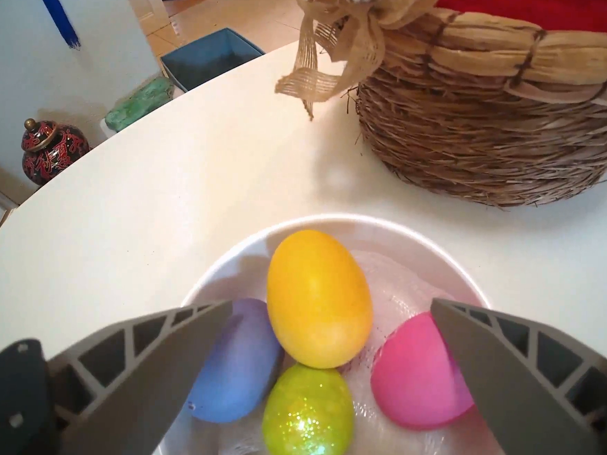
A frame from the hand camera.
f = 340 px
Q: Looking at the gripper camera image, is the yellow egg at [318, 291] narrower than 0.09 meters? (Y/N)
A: Y.
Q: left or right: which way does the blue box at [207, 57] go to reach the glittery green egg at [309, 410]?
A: Right.
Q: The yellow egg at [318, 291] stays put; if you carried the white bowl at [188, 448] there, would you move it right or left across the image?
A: Right.
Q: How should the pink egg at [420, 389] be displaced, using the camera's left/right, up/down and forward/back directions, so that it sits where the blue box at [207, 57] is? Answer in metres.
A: 0.570 meters to the left, then 0.728 meters up, then 1.283 meters forward.
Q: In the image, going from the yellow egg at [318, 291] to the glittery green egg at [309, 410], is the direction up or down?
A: Down.
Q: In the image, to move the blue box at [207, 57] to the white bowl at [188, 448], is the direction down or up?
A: Down.
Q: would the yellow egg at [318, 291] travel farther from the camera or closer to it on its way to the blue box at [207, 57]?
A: Farther.
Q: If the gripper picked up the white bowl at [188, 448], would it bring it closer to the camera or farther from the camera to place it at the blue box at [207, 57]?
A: Farther.
